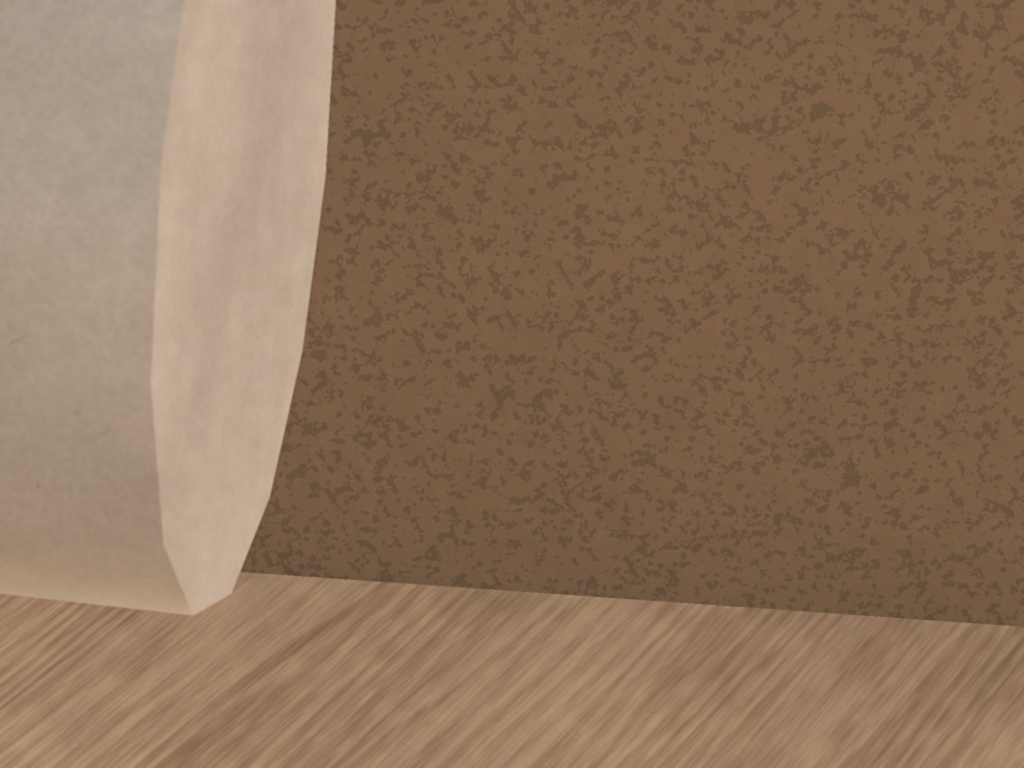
| point (54, 334) to point (733, 592) dist (centimetres) | 46.6 |
| farther from lens, point (608, 491) or point (54, 334) | point (608, 491) |
| point (207, 38) depth value (centimetres) | 37.2 |
| estimated depth of point (651, 202) (centimetres) | 76.7 |
| point (95, 233) range from camera (centimetres) | 35.8 |
| which farther point (733, 592) vs point (142, 407) | point (733, 592) |
